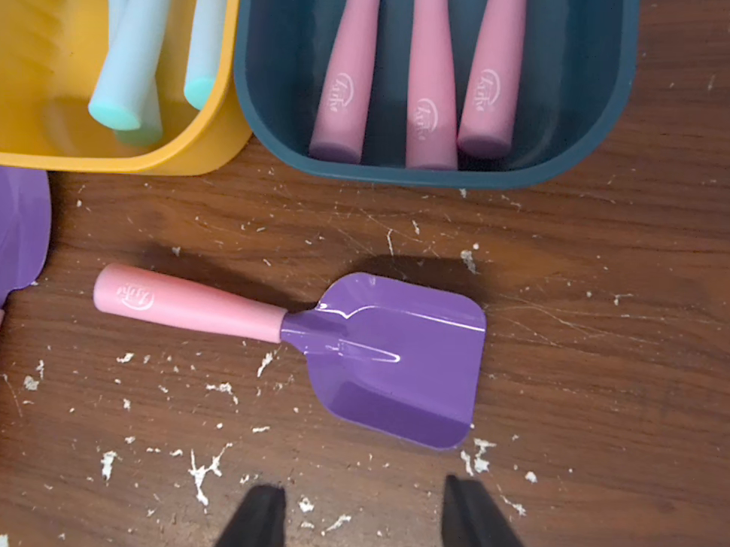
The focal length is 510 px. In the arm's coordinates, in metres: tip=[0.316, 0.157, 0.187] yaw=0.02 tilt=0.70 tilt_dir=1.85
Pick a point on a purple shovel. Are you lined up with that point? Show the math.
Purple shovel: pixel (389, 366)
Going straight down, the gripper lands at: (415, 411)
Gap right in the image ≈ -0.013 m
Gap up in the image ≈ 0.018 m
Image right, in the arm's axes = (cos(yaw), sin(yaw)) = (cos(0.02), sin(0.02)) = (1.000, 0.020)
Image up, in the arm's axes = (-sin(yaw), cos(yaw)) = (-0.020, 1.000)
Move = gap right × image right + gap up × image up = -0.013 × (1.000, 0.020) + 0.018 × (-0.020, 1.000) = (-0.013, 0.018) m
New position = tip + move = (0.316, 0.157) + (-0.013, 0.018) = (0.303, 0.175) m
Length of the move = √((-0.013)² + 0.018²) = 0.022 m
Lined up (within 0.02 m)? 0.022 ≥ 0.02, so no
